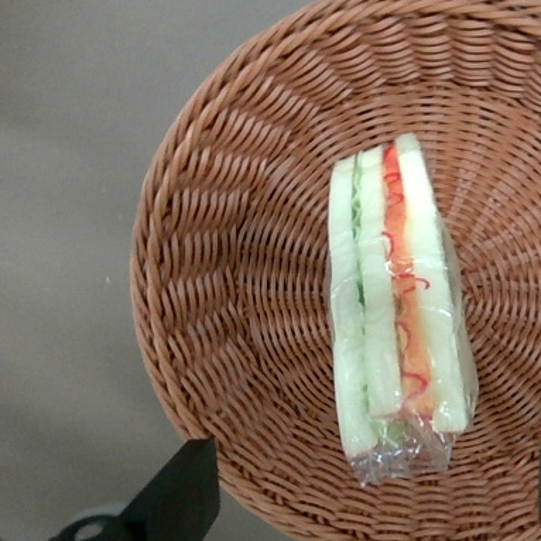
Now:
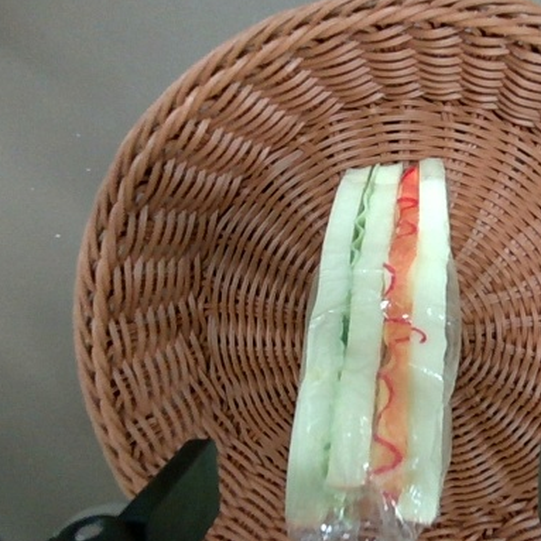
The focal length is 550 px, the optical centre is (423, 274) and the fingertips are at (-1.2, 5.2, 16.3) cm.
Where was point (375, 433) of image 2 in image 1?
[402, 369]
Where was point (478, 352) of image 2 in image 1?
[487, 295]
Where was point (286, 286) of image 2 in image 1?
[308, 276]
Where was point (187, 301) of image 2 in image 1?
[227, 309]
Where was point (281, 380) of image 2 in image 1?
[324, 359]
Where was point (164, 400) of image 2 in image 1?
[228, 397]
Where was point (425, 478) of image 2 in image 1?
[450, 394]
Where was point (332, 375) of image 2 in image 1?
[357, 330]
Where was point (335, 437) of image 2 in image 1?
[369, 377]
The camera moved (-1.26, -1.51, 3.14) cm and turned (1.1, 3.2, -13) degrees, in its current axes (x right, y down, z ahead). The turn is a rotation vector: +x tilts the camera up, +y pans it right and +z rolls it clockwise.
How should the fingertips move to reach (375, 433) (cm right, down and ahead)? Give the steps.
Same point in image 1: (402, 369)
Lens distortion: small
With the camera's turn undone = (402, 369) rotated by (-1.1, -3.2, 13) degrees = (349, 370)
Disparity in y = 370 − 433 = -63 px
Pixels from centre = 370 − 274 = 96 px
Depth = (focal length × move down − pixels from centre × move ahead) ÷ disparity = (550 × (-1.51) − 96 × 3.14) ÷ (-63) = (-830.5 − 301.44) ÷ (-63) = -1131.94 ÷ (-63) = 18.0 cm
Right of the camera = (x − centre x) × depth ÷ focal length = (375 − 423) × 18.0 ÷ 550 = -1.6 cm
Down from the camera = (y − centre y) × depth ÷ focal length = (433 − 274) × 18.0 ÷ 550 = 5.2 cm
Offset = (right, down, depth) − fingertips = (-1.6, 5.2, 18.0) − (-1.2, 5.2, 16.3) = (-0.4, 0.0, 1.7) cm
Between the fingers? no
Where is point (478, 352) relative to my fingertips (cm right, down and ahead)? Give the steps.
Same point in image 1: (487, 295)
Lens distortion: small
With the camera's turn undone = (487, 295) rotated by (-1.1, -3.2, 13) degrees = (449, 316)
Disparity in y = 316 − 352 = -36 px
Pixels from centre = 316 − 274 = 42 px
Depth = (focal length × move down − pixels from centre × move ahead) ÷ disparity = (550 × (-1.51) − 42 × 3.14) ÷ (-36) = (-830.5 − 131.88) ÷ (-36) = -962.38 ÷ (-36) = 26.7 cm
Right of the camera = (x − centre x) × depth ÷ focal length = (478 − 423) × 26.7 ÷ 550 = 2.7 cm
Down from the camera = (y − centre y) × depth ÷ focal length = (352 − 274) × 26.7 ÷ 550 = 3.8 cm
Offset = (right, down, depth) − fingertips = (2.7, 3.8, 26.7) − (-1.2, 5.2, 16.3) = (3.9, -1.4, 10.4) cm
Between the fingers? no
